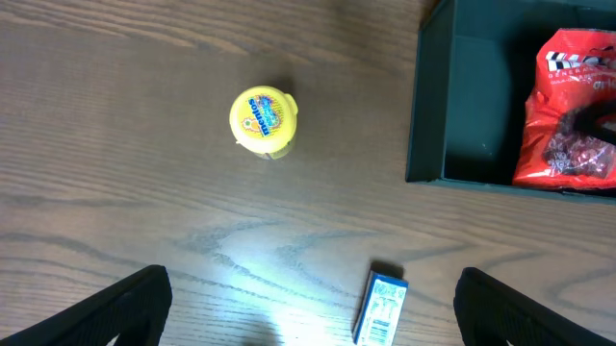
### Is the snack bag seen at <568, 160> most distant from the left or right edge of the photo?
Options: left | right
left

### Reading the photo left to right like a line of English text, do you come to the snack bag seen at <568, 160> before or after the photo's centre?
Options: before | after
after

